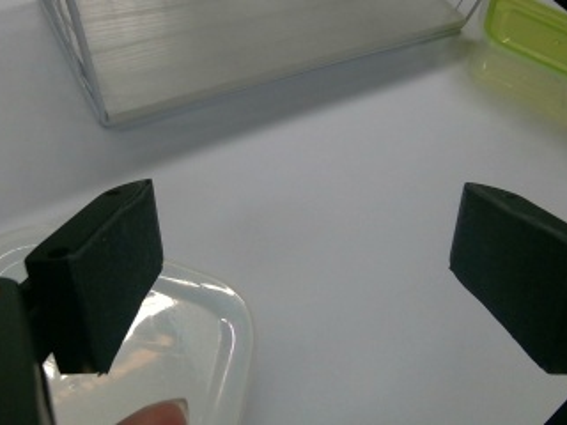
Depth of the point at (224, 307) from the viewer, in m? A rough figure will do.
The depth is 0.23 meters.
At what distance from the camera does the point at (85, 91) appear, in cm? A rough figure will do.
28 centimeters.
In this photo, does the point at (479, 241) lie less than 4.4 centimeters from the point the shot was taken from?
no
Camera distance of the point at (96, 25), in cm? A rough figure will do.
Roughly 31 centimeters.
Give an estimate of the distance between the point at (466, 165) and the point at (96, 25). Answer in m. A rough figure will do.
Somewhere around 0.33 meters.
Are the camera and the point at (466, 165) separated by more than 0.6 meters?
no
